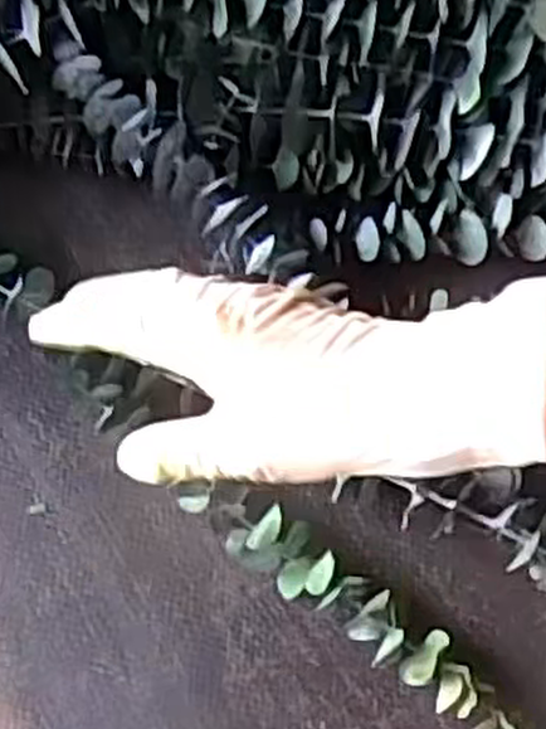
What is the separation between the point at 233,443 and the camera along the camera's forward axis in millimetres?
353

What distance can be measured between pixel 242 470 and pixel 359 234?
21.0 cm

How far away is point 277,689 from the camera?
455mm

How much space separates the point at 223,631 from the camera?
0.464 metres

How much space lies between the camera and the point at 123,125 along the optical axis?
524mm

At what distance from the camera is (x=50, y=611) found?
0.466 meters

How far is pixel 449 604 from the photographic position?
47.6 centimetres

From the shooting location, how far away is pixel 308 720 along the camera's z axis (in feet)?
1.474

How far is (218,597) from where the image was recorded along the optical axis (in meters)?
0.470

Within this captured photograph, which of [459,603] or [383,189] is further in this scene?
[383,189]

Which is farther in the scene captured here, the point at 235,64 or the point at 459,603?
the point at 235,64

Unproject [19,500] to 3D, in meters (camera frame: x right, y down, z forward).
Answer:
(-0.126, 0.068, 0.489)

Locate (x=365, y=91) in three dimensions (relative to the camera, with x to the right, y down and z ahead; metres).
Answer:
(0.046, -0.134, 0.522)

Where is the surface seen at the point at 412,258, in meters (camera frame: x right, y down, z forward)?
(0.071, -0.053, 0.529)

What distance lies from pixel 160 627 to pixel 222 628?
0.096 feet

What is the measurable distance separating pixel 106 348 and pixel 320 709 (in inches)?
7.80

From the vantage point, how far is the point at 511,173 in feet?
1.748

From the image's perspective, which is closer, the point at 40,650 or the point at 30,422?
the point at 40,650

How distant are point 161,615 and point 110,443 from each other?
8.9cm

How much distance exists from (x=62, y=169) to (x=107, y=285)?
0.553 feet

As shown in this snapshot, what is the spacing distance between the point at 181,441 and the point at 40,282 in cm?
17.6
